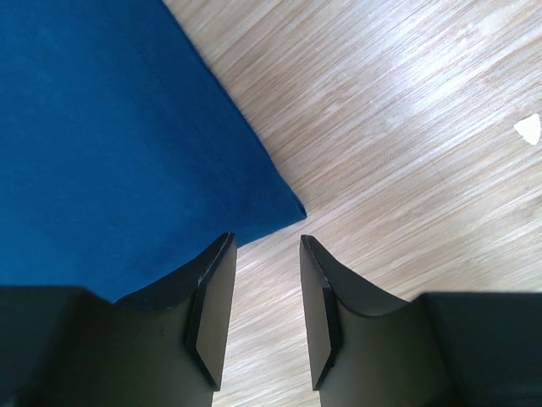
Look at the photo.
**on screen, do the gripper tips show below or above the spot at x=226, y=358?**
above

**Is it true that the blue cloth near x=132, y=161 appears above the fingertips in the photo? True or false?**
true

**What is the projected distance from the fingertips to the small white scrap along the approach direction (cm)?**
3.3 centimeters

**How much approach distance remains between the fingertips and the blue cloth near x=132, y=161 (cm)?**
3.5 centimeters

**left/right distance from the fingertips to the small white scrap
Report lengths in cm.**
right by 11.1 centimeters

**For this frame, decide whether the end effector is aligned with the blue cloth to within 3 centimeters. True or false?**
false

